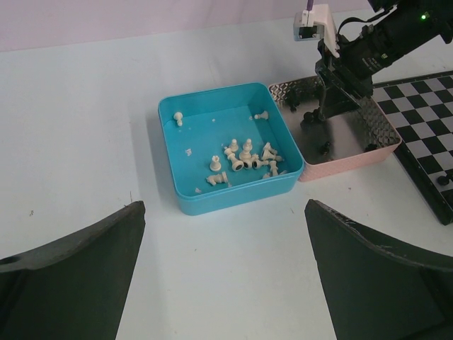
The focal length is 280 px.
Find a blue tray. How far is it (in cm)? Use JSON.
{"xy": [219, 115], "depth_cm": 49.5}
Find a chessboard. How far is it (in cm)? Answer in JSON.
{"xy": [417, 104], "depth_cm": 51.4}
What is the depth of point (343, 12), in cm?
68.1
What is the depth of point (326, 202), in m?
0.422
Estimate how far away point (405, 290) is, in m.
0.067
